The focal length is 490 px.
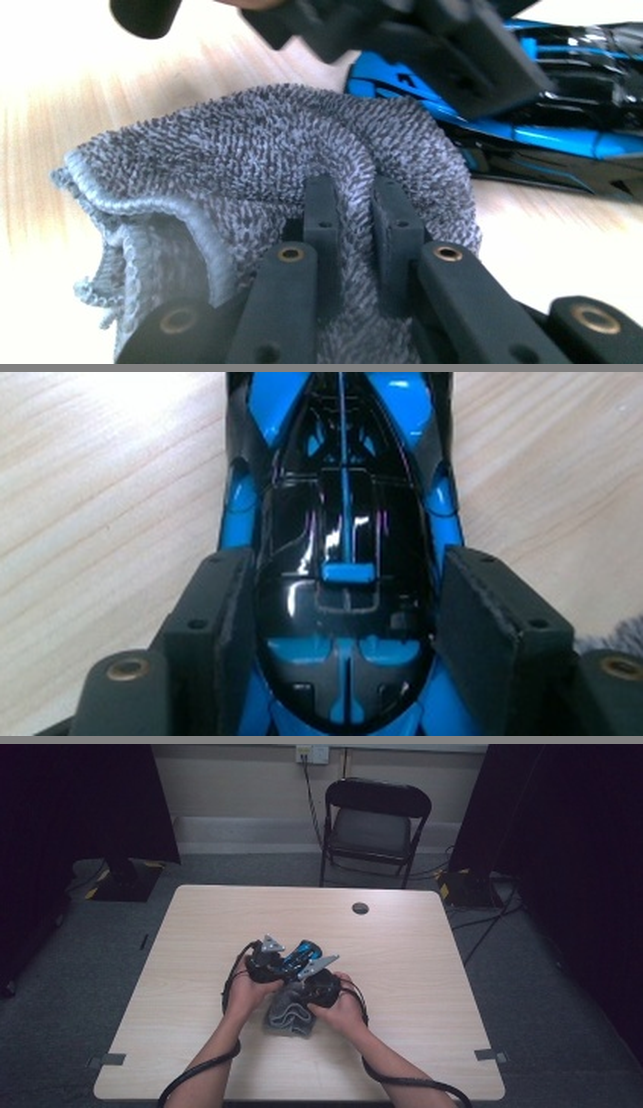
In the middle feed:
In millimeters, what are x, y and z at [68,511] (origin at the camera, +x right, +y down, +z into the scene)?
(-80, -13, 149)

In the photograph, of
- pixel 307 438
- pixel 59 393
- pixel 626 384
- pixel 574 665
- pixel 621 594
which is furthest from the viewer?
pixel 626 384

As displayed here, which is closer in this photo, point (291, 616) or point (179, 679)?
point (179, 679)

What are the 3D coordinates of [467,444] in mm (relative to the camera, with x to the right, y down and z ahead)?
(51, -39, 174)

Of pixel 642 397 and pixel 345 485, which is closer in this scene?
pixel 345 485

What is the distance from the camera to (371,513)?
10.1cm

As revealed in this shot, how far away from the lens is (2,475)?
0.155m

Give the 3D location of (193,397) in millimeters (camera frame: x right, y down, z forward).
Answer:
(-48, -58, 178)

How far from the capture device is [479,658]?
79 millimetres

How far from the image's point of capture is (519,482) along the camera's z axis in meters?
0.166

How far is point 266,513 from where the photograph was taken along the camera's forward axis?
10.3 centimetres

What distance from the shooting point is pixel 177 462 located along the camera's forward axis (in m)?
0.162

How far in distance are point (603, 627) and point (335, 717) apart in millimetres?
92

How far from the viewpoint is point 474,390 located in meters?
0.188

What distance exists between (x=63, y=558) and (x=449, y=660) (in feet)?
0.375

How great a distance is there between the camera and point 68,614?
13.2 cm

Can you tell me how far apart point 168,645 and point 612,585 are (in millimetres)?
136

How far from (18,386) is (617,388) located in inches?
9.04

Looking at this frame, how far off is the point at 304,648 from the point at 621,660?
51mm

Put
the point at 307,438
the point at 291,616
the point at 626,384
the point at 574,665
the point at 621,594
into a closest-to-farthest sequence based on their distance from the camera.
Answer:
the point at 574,665
the point at 291,616
the point at 307,438
the point at 621,594
the point at 626,384

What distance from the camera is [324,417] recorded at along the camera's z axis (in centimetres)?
11.8

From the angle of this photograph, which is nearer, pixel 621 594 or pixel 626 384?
pixel 621 594

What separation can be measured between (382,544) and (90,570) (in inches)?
3.56
